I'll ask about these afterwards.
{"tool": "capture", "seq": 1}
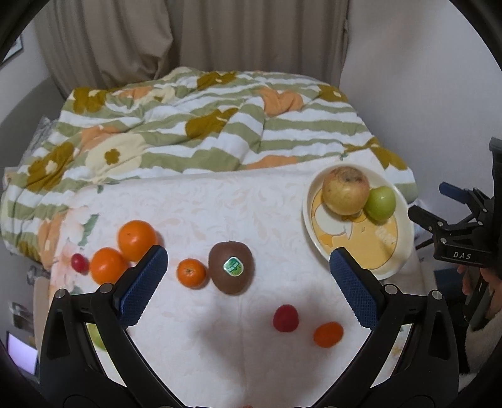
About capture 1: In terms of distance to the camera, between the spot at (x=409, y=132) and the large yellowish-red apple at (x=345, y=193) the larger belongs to the spot at (x=409, y=132).
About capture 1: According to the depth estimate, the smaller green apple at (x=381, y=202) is 0.24 meters from the camera.
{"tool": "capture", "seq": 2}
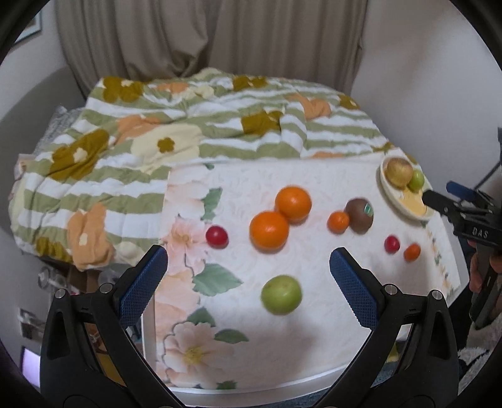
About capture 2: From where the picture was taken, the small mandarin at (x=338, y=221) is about 0.29 meters away.
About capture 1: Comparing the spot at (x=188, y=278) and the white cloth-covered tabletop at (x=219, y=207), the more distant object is the white cloth-covered tabletop at (x=219, y=207).
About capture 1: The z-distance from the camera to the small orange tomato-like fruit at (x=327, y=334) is 0.16 meters.
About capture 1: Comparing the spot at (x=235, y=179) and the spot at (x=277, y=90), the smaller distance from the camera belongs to the spot at (x=235, y=179).
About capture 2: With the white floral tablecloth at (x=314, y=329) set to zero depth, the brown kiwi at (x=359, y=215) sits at 0.08 meters.
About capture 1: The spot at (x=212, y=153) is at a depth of 0.51 meters.
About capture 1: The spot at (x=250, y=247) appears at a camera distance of 0.25 meters.
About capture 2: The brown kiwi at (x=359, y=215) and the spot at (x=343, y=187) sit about 0.09 meters from each other.
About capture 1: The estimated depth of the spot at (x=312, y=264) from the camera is 0.24 meters.
